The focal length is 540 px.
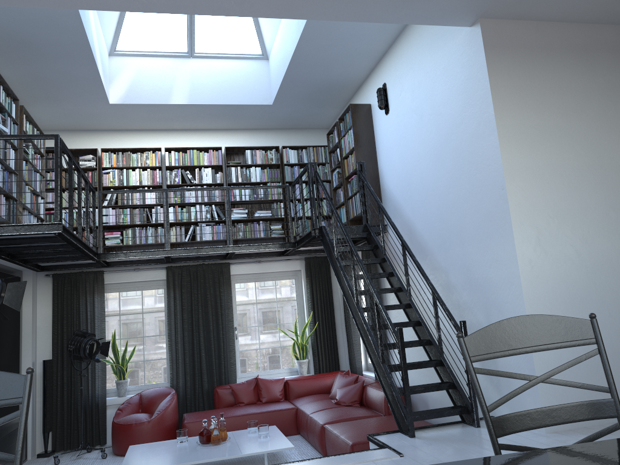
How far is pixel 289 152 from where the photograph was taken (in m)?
8.51

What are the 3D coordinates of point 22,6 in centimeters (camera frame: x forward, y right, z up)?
(379, -203, 145)

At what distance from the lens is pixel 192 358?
7739 millimetres

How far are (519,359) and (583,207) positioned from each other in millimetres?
1336

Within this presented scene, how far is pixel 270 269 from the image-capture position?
834 cm

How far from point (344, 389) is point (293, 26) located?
14.6 feet

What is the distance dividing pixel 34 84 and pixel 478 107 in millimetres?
5175

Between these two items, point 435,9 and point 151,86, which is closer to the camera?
point 435,9

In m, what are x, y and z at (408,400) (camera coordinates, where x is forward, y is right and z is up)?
(4.17, 0.77, -1.47)

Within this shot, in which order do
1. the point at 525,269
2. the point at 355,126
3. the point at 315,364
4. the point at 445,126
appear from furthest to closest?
the point at 315,364
the point at 355,126
the point at 445,126
the point at 525,269

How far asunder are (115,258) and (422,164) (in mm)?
4099

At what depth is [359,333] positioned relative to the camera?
205 inches

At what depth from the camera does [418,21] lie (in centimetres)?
447

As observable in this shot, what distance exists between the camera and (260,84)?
25.6ft

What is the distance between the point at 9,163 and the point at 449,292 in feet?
15.4

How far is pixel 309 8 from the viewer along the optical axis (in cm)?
414

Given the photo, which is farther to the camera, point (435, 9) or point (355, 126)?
point (355, 126)

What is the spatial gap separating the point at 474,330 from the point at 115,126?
5956 mm

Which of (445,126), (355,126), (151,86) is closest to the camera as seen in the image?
(445,126)

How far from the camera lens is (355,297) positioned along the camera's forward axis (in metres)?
5.29

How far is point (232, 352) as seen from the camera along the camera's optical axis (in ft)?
25.8

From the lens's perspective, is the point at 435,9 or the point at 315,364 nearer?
the point at 435,9

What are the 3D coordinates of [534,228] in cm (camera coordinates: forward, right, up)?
(422, 177, -14)
